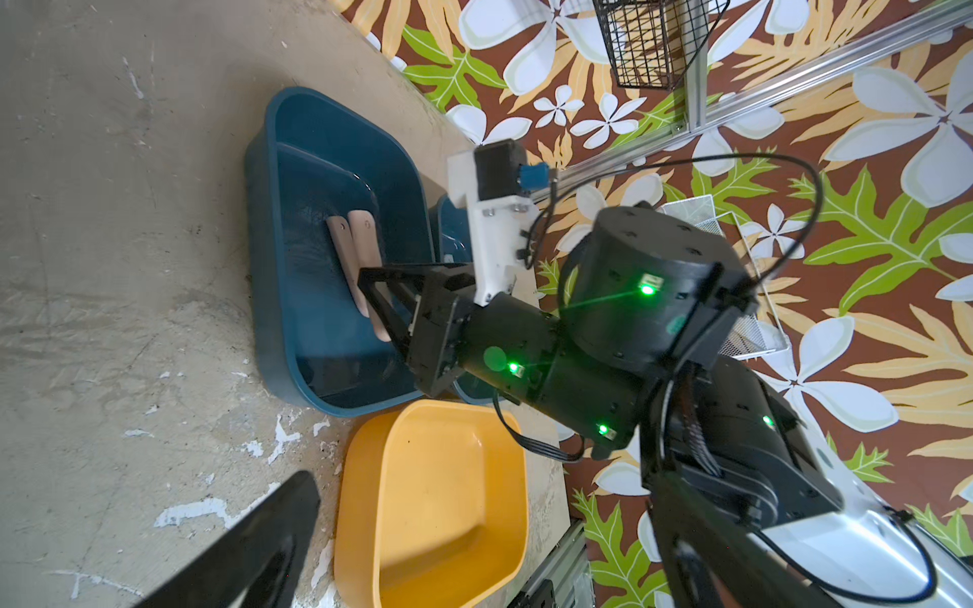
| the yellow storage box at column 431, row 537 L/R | left |
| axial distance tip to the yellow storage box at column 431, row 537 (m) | 0.16 |
